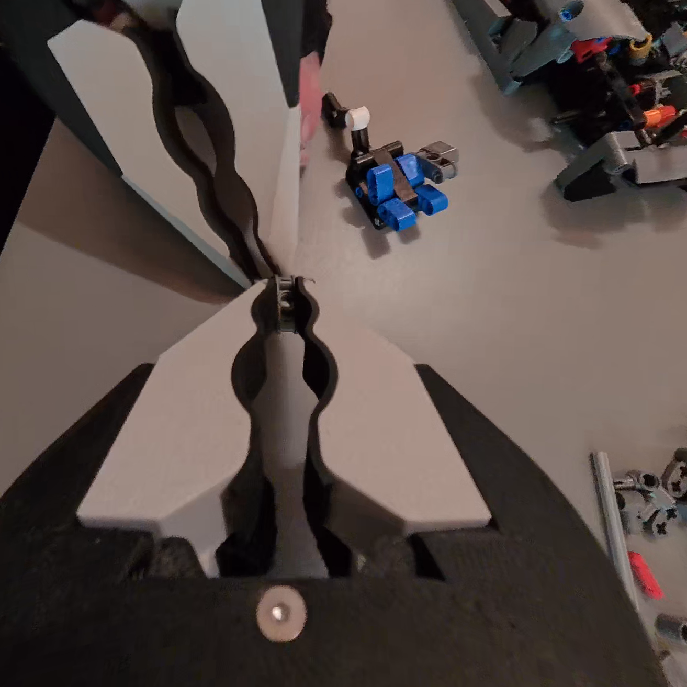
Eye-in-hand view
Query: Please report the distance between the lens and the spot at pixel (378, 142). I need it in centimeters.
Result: 20.1 cm
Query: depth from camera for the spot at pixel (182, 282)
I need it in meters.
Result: 0.164 m
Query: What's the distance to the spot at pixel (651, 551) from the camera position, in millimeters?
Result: 187 mm
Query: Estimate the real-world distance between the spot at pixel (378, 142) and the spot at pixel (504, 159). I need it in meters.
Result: 0.064 m
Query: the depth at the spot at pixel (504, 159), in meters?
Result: 0.216 m
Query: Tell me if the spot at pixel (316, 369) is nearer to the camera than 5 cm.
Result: nope
